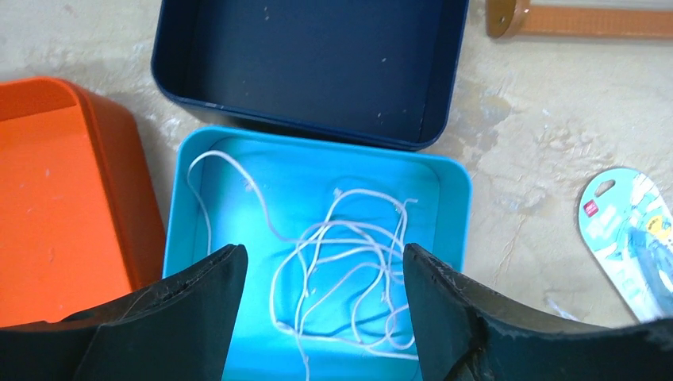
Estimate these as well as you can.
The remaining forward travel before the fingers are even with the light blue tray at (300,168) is 109mm.
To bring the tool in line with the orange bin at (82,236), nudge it left.
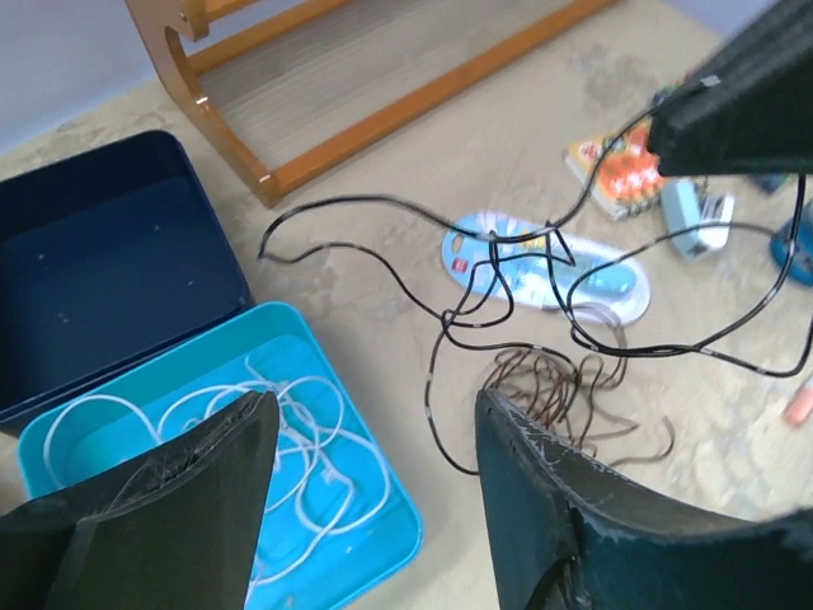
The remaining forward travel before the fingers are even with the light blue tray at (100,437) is 105mm.
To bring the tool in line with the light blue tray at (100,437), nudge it left.
